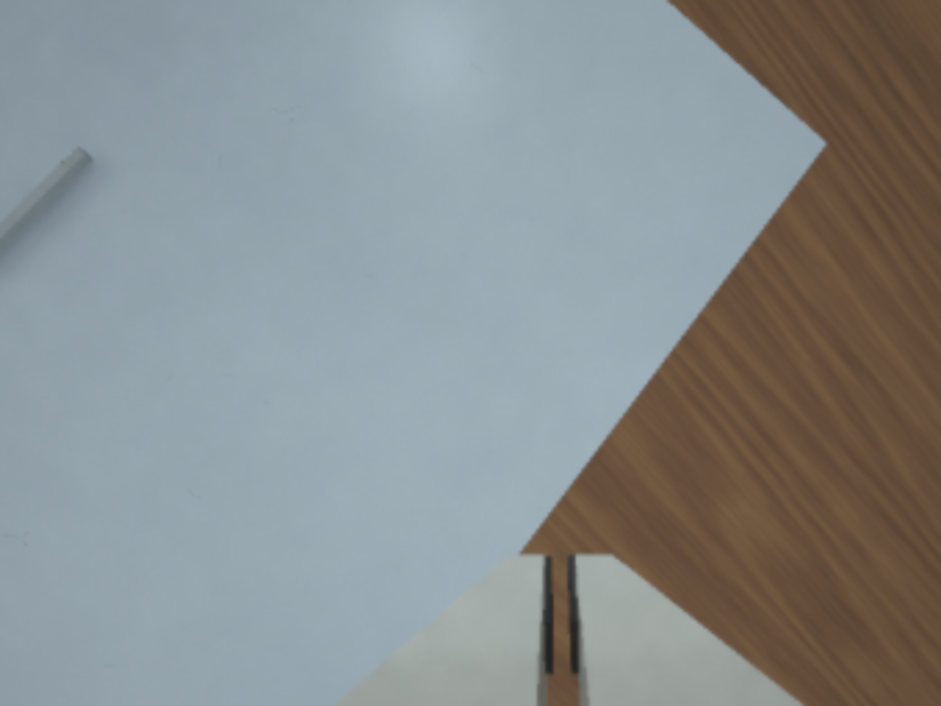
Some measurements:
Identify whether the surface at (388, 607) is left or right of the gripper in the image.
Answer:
Left.
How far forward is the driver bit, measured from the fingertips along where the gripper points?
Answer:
Approximately 0.112 meters.
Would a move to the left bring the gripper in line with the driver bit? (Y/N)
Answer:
Y.
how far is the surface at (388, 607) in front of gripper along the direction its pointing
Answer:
Approximately 0.097 meters.
